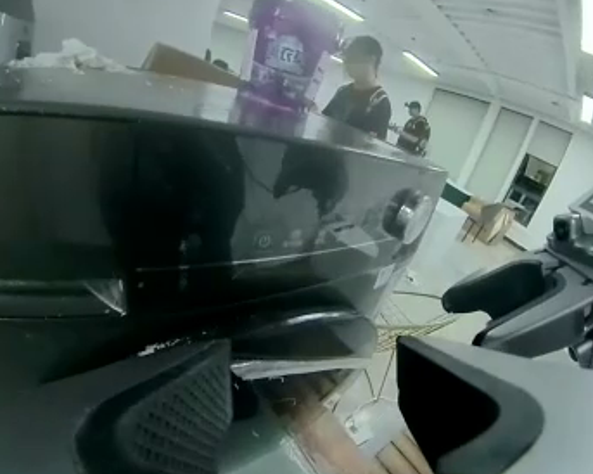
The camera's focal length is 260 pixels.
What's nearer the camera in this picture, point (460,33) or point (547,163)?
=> It looks like point (460,33) is nearer.
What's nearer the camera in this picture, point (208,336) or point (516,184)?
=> It looks like point (208,336) is nearer.
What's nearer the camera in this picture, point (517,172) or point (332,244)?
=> It looks like point (332,244) is nearer.
